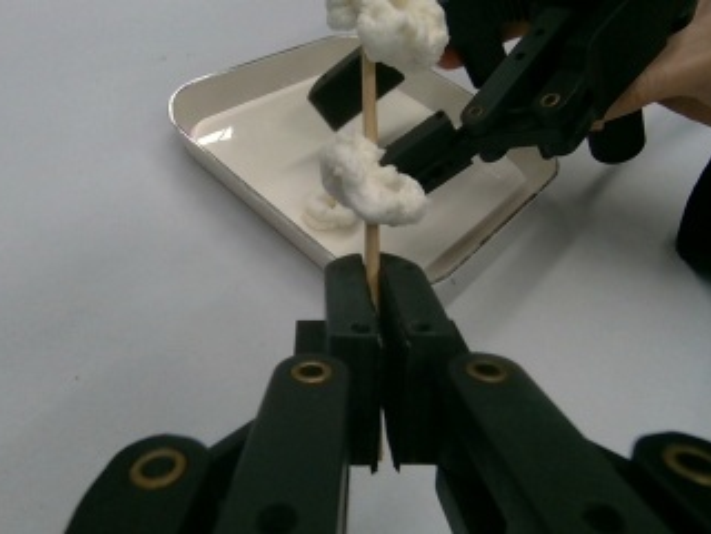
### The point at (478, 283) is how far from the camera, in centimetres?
It's roughly 21 centimetres from the lens.

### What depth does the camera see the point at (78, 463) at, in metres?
Looks like 0.13 metres.

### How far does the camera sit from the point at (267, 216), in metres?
0.19 metres or so.

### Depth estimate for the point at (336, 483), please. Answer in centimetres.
5 centimetres or so.

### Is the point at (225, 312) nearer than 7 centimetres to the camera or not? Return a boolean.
False

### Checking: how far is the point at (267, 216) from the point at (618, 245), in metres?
Looks like 0.17 metres.

